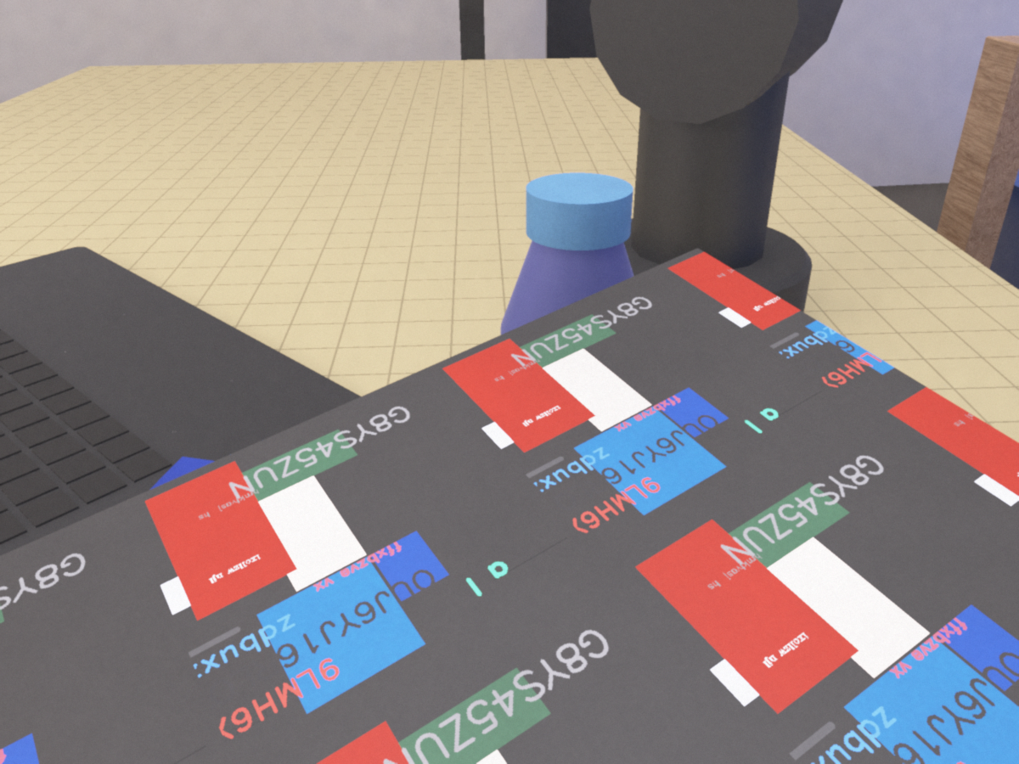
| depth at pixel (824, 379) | 15.6 cm |
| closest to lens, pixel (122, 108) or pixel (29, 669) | Pixel (29, 669) |
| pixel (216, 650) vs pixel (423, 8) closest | Pixel (216, 650) |
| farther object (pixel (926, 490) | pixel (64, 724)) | Pixel (926, 490) |
